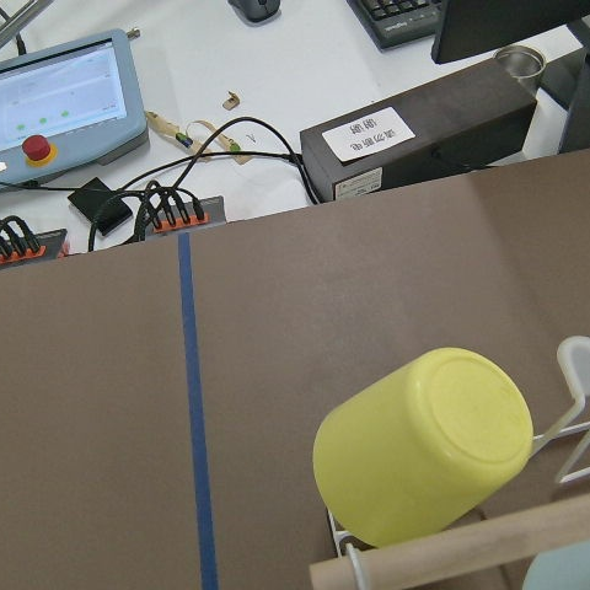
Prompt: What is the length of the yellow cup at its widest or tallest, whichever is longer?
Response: 10.1 centimetres.

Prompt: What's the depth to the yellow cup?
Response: 21.7 centimetres.

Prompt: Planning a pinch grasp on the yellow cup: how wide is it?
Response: 6.1 centimetres.

